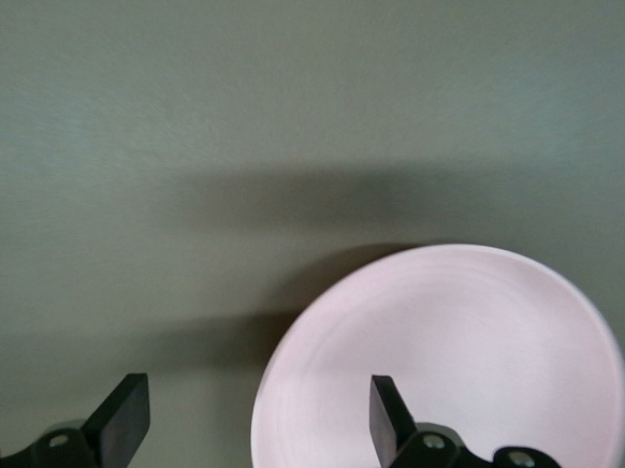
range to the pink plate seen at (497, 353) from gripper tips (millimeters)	147
